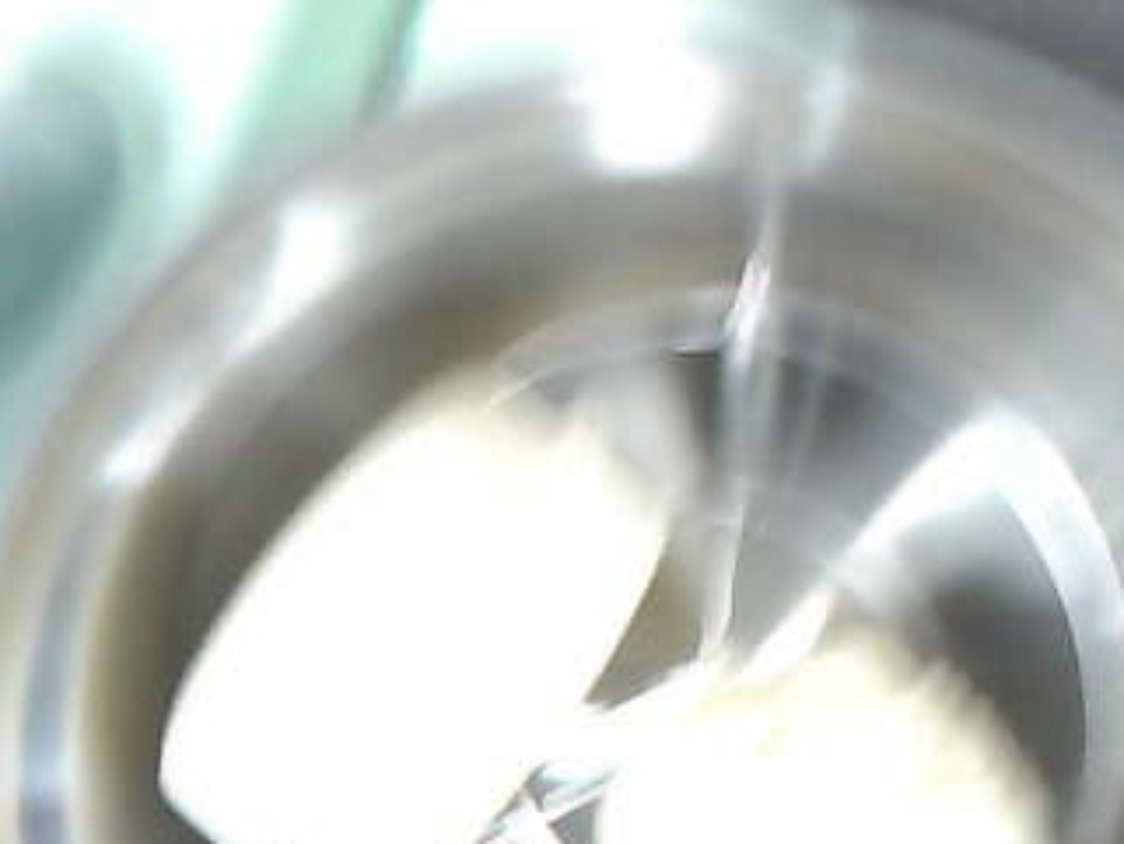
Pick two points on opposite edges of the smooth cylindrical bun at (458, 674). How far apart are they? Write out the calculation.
Physical span ≈ 4.1 cm
Opposite edges: (281, 536), (555, 749)
Span in the image = √((555 - 281)² + (749 - 536)²) = 347 px
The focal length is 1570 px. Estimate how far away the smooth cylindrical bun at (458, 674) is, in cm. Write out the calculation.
Depth = focal length · physical span / span in the image = 1570 · 4.1 / 347 = 18.6 cm
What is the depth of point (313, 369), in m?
0.17
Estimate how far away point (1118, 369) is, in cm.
16.8
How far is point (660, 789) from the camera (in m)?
0.19
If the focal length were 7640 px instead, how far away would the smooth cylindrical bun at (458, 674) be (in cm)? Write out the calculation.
Depth = focal length · physical span / span in the image = 7640 · 4.1 / 347 = 90.3 cm
